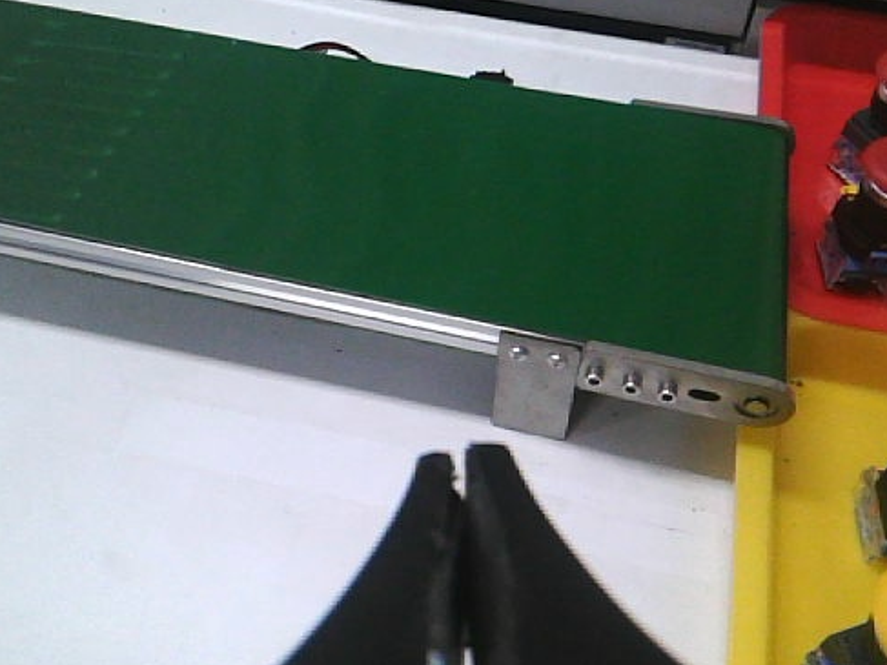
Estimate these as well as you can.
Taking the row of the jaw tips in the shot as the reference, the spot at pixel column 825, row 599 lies below it.
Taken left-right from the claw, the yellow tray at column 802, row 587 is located 0.132 m to the right.
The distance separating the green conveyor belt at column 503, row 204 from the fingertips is 0.286 m.
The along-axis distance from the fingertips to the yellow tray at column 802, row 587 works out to 0.192 m.
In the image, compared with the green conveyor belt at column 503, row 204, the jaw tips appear lower.
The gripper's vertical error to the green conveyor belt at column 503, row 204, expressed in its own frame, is 0.039 m down.
